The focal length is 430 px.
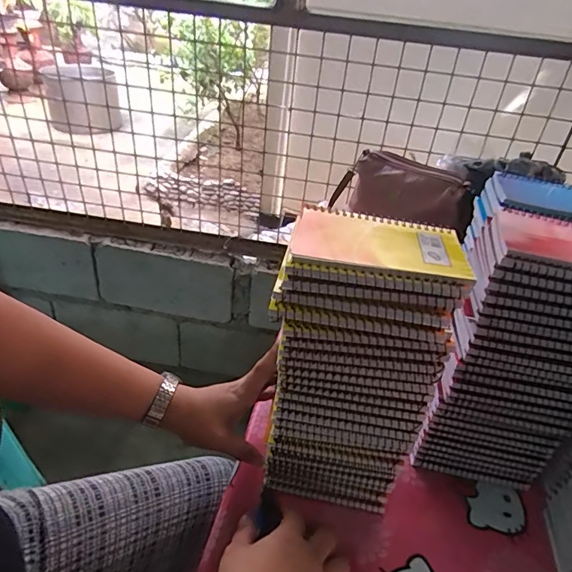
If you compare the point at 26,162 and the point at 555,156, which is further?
the point at 26,162

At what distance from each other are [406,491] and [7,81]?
3.966 feet

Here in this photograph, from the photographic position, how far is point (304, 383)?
0.368 metres

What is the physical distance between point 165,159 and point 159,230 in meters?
0.215

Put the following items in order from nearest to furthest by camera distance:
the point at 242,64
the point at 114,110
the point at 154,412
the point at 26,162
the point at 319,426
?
the point at 319,426
the point at 154,412
the point at 242,64
the point at 114,110
the point at 26,162

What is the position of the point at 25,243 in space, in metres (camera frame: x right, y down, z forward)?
(-0.732, -0.119, 1.213)

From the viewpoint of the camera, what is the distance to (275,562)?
33.7cm

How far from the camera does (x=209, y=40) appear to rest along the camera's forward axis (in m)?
0.918

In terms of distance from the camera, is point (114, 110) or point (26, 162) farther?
point (26, 162)

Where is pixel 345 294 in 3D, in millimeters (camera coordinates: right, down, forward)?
(44, 6, 317)

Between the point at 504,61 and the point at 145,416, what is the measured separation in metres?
0.941

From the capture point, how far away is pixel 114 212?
1.197 metres

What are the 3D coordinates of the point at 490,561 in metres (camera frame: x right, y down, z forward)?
(0.203, 0.273, 0.429)

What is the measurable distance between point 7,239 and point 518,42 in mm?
1337

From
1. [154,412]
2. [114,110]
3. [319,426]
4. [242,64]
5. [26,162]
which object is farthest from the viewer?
[26,162]

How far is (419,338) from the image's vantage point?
0.320 m

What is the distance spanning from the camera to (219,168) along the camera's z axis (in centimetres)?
109.6

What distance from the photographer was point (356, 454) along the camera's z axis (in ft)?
1.352

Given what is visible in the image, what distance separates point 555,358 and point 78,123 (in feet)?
3.677

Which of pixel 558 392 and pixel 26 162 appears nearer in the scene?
pixel 558 392

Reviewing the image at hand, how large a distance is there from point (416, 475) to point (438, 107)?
2.543 ft

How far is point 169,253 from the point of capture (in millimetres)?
1202

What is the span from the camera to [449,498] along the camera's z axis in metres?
0.481
